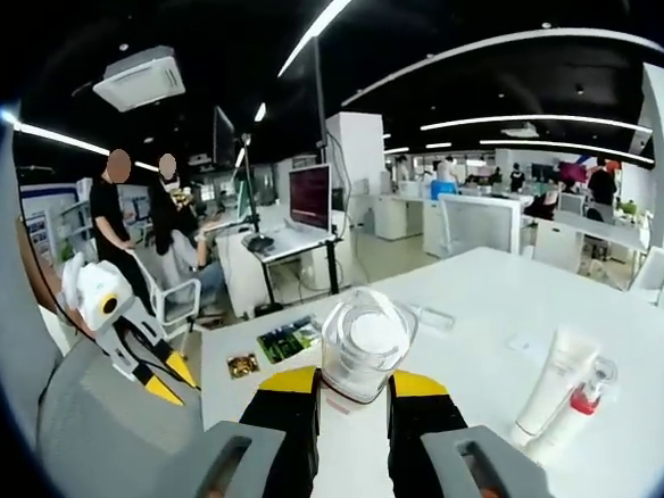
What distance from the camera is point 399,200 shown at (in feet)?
11.871

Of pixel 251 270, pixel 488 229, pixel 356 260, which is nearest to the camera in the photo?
pixel 488 229

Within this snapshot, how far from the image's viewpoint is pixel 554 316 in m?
0.394

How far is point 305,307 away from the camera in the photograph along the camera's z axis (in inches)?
24.63

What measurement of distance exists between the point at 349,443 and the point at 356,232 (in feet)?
14.162

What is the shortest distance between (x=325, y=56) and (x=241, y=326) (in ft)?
10.961

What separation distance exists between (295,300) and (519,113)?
16.519 ft

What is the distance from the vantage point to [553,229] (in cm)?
141.4

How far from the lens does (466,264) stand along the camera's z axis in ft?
2.593

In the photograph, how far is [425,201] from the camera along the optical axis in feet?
9.501

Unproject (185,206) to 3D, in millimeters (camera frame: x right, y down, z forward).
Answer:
(-1391, -415, 1959)

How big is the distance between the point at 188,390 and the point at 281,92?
93.4 cm

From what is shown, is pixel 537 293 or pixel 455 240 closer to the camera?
pixel 537 293

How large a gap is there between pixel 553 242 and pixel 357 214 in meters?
3.473

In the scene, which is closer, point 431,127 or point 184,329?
point 184,329

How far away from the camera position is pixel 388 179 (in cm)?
388.7

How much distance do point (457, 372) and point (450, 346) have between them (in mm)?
74

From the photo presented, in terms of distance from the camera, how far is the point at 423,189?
10.155 ft

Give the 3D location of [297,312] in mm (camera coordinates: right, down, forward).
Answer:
(-91, 163, 606)

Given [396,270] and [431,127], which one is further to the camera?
[431,127]

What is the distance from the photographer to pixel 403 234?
384.3cm

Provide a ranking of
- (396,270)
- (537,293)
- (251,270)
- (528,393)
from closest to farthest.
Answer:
(528,393)
(537,293)
(251,270)
(396,270)

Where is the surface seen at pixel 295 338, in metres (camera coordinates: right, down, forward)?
(-0.082, 0.192, 0.492)
